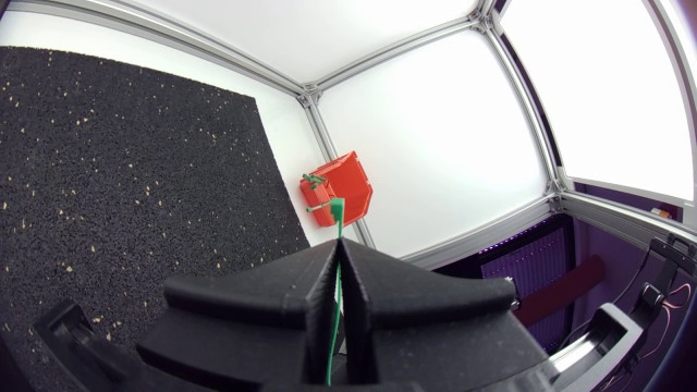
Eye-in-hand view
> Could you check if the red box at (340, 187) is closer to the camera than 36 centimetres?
no
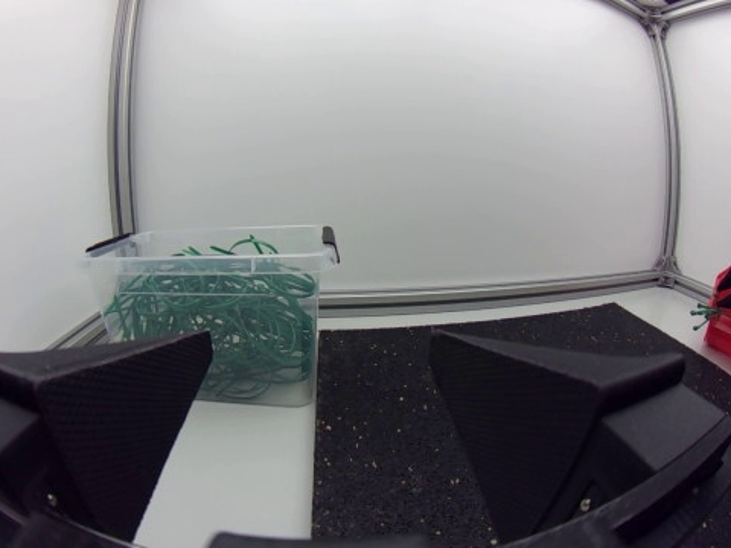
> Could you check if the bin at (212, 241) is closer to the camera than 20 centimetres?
no
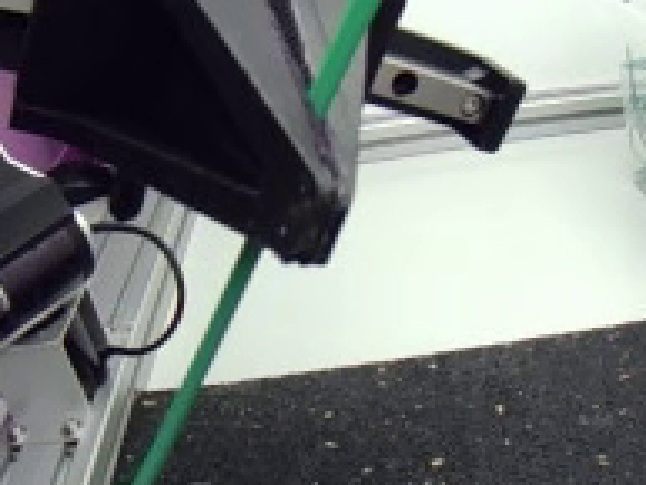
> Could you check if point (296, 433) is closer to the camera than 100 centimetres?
yes
